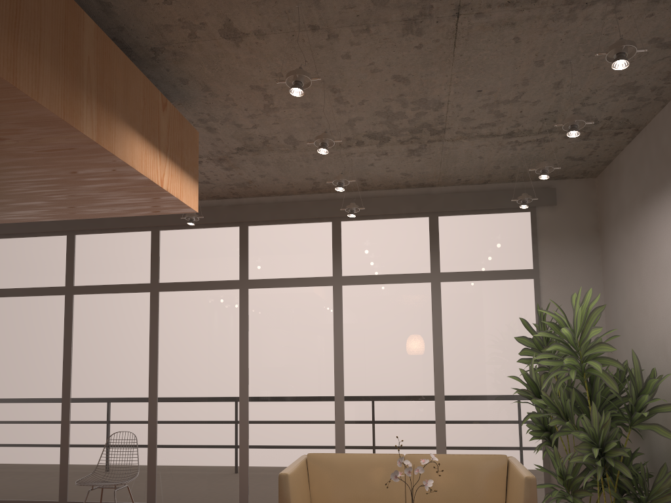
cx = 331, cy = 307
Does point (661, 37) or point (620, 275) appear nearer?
point (661, 37)

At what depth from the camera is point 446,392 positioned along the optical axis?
5.83 meters

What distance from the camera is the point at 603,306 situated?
414 centimetres

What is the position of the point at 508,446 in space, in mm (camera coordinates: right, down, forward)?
(1745, 1365, 5689)

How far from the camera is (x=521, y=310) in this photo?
5797 millimetres

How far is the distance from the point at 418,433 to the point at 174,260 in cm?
321

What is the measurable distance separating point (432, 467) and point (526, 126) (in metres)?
2.79

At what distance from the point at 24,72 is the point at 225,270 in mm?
4096

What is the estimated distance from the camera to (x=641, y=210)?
4688 millimetres

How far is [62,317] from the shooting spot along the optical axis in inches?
257

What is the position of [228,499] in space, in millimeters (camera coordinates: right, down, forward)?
(-1078, 2006, 6047)

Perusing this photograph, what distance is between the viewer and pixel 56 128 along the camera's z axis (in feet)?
8.37

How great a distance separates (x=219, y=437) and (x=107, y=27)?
164 inches

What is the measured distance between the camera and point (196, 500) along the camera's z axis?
20.0ft

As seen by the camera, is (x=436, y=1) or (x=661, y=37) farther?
(x=661, y=37)

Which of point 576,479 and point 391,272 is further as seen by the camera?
point 391,272

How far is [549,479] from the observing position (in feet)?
18.4

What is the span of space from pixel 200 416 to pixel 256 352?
91cm

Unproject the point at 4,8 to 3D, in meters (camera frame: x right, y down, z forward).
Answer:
(-1.20, -1.10, 2.13)

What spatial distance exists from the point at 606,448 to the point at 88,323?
5.30 m

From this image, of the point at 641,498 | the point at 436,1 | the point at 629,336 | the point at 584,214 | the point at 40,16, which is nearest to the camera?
the point at 40,16

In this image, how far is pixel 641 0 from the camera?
296 centimetres

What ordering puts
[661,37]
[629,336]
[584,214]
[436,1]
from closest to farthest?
[436,1], [661,37], [629,336], [584,214]
